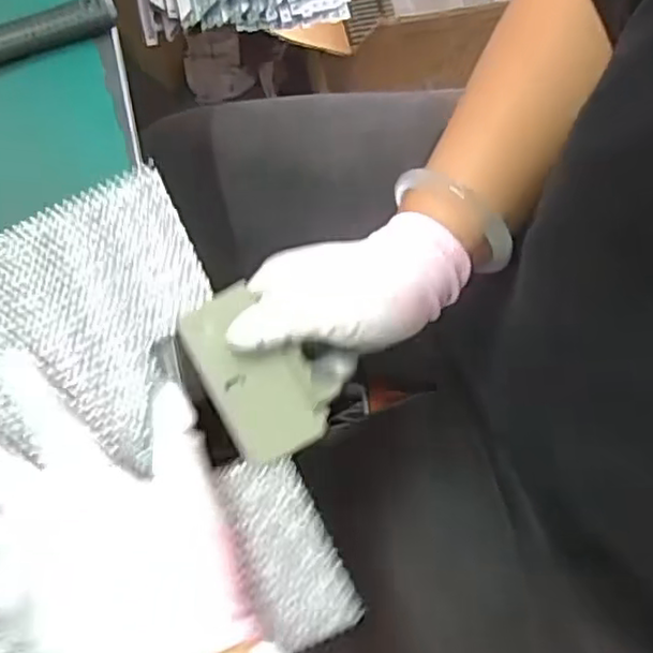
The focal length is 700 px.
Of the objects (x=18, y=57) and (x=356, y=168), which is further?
(x=356, y=168)

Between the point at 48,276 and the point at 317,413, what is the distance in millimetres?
156

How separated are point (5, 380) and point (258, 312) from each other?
0.439 ft

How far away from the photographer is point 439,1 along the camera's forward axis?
37.18 inches

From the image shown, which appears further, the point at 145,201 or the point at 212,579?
the point at 145,201

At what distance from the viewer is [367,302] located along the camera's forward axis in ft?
1.15

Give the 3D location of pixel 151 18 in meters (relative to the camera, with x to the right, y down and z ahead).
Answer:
(-0.156, -0.275, 0.610)

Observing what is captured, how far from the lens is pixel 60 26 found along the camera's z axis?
1.255ft

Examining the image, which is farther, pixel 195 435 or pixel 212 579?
pixel 195 435

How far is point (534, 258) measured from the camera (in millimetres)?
320

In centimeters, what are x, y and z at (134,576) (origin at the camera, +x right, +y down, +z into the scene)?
(-8.4, 10.9, 30.6)

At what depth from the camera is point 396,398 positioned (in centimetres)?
61.1

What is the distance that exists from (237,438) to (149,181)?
0.14 meters

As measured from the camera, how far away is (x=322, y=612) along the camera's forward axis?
1.100 feet

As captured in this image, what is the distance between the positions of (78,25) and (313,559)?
1.036ft

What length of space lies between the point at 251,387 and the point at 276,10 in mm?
398

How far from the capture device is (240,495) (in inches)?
13.63

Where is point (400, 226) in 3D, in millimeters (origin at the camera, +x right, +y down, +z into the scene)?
(40, -55, 387)

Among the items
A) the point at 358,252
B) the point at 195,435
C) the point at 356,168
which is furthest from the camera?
the point at 356,168

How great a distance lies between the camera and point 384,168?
0.54m

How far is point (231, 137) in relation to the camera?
21.11 inches

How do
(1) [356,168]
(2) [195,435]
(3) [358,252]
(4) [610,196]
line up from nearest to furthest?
(4) [610,196] → (2) [195,435] → (3) [358,252] → (1) [356,168]

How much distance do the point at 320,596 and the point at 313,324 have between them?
129 mm
